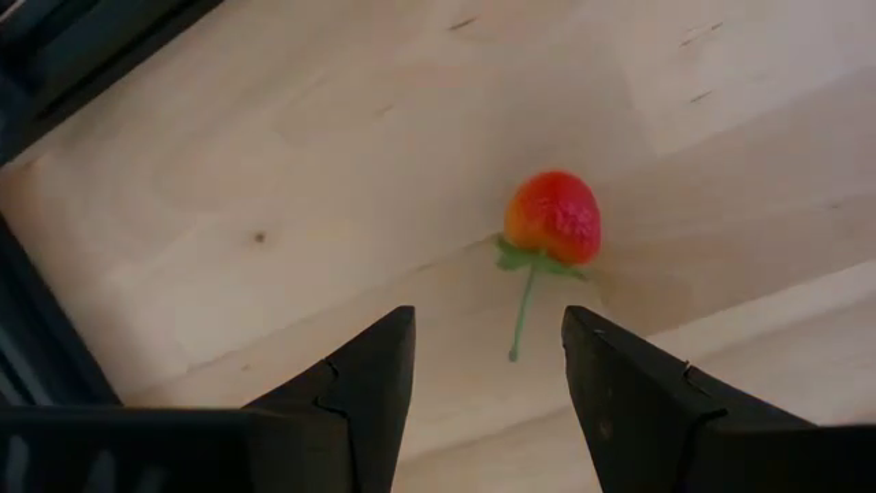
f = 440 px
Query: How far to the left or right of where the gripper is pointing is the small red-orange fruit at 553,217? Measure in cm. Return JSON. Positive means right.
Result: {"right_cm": 2.0}
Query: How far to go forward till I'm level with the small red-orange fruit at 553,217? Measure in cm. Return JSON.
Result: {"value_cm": 1.8}
